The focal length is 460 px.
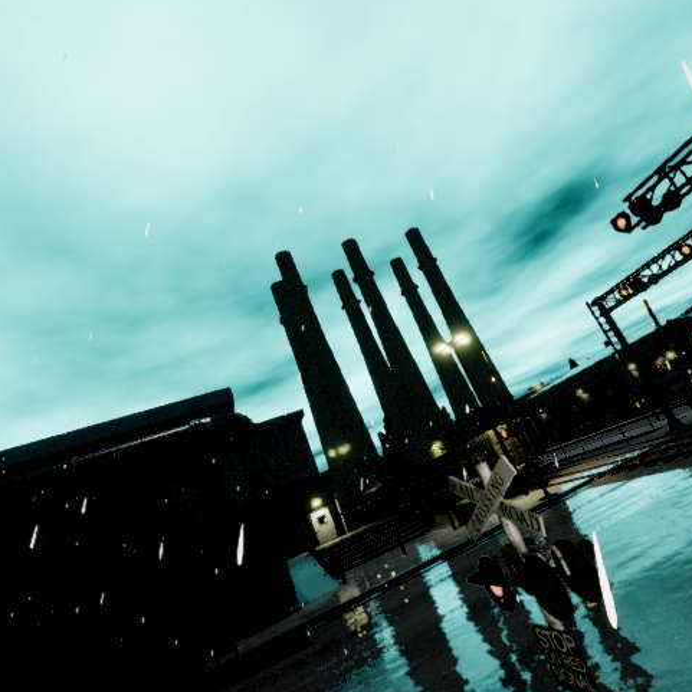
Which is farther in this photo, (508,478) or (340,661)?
(340,661)

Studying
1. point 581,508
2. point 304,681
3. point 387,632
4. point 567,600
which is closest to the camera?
point 567,600

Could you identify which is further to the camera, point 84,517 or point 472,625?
point 84,517

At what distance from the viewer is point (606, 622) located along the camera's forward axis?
24.6 ft

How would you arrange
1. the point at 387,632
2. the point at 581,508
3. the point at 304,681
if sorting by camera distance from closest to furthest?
the point at 304,681 < the point at 387,632 < the point at 581,508

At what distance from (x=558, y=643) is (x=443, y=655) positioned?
7.14 m

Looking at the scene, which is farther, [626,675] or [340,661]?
[340,661]

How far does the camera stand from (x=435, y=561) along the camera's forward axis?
60.9 feet

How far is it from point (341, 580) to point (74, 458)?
46.0ft

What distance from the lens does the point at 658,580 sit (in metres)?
8.17

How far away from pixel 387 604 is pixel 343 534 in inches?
846

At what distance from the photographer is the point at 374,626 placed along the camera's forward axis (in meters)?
13.4

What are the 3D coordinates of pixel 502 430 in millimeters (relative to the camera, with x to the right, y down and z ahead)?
(7933, 4363, 22908)

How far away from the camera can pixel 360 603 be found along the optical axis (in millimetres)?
17040

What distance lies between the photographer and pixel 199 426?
21756 millimetres

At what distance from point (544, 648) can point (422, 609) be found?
11.0m

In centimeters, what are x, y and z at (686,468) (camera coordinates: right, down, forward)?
(1240, 451, 1627)

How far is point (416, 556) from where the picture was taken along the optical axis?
69.0 ft

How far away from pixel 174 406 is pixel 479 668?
18234mm

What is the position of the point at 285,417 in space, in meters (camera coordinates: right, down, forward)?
(-6.92, 8.60, 54.17)

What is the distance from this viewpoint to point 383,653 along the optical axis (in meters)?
10.7

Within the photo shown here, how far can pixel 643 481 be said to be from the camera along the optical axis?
680 inches

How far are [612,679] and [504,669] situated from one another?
6.57 feet
